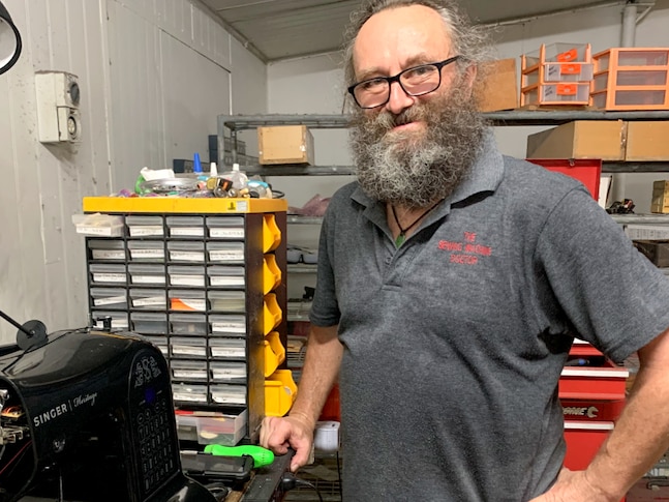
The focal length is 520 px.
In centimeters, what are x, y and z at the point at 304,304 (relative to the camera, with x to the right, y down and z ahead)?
(-17, 29, 282)

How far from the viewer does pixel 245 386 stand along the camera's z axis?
4.31 ft

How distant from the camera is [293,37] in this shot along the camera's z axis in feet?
11.9

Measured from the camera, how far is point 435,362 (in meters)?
0.99

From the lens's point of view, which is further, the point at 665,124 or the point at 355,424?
the point at 665,124

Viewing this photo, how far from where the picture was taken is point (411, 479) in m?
1.02

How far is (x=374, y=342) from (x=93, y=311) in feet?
2.41

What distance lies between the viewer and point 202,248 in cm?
128

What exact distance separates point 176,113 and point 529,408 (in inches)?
83.6

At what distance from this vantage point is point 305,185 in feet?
13.3

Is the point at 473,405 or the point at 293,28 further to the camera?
the point at 293,28

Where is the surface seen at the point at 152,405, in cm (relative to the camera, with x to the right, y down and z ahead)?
(-34, 29, 96)

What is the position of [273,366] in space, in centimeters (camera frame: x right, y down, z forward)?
(-18, 34, 150)

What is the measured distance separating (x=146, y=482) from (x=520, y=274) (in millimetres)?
775

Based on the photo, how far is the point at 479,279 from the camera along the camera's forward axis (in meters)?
0.96

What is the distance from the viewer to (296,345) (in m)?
2.52

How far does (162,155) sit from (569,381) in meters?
2.03

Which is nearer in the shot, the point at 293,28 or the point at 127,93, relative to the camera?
the point at 127,93

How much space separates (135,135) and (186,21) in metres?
0.83

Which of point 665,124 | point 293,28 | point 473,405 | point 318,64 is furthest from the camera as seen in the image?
point 318,64

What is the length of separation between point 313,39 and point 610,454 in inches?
136

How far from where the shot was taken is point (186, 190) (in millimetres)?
1376

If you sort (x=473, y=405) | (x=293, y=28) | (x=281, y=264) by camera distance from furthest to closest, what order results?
(x=293, y=28) > (x=281, y=264) > (x=473, y=405)
